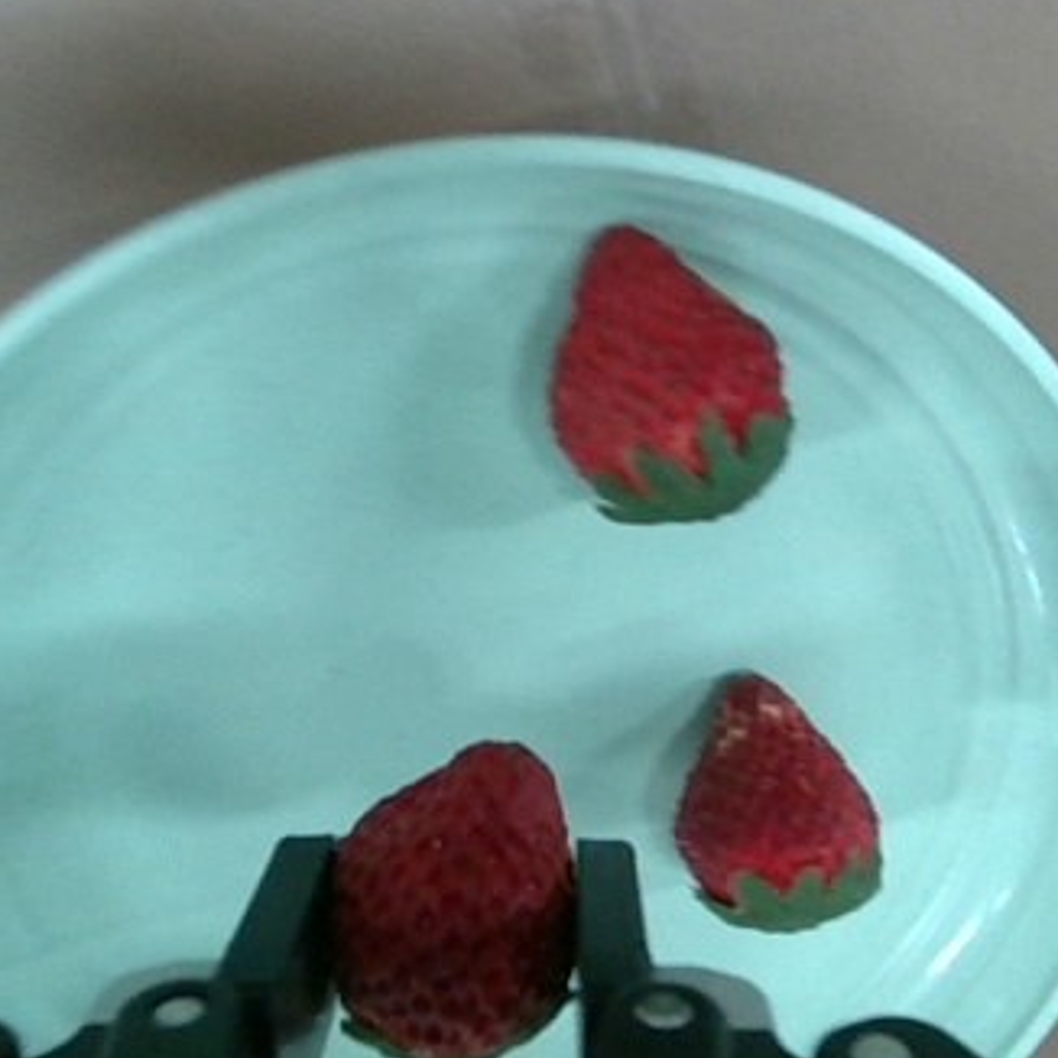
1. What is the depth value of the pale mint-green plate (mm)? A rough figure will do. Answer in a sentence.
The z-distance from the camera to the pale mint-green plate is 181 mm.
2. I'm curious how wide the strawberry located at (666, 404) is. Report lengths in mm. A rough figure will do. Answer in a sentence.
The width across the strawberry located at (666, 404) works out to 29 mm.
3. Can you tell how far the strawberry located at (666, 404) is from the camera (mm)? A rough figure will do. Answer in a sentence.
From the lens, the strawberry located at (666, 404) is about 158 mm away.
4. How far off is the pale mint-green plate located at (235, 537) from the strawberry located at (666, 404) (mm)? A rough figure will do. Answer in a sentence.
As the crow flies, the strawberry located at (666, 404) to the pale mint-green plate located at (235, 537) is 67 mm.
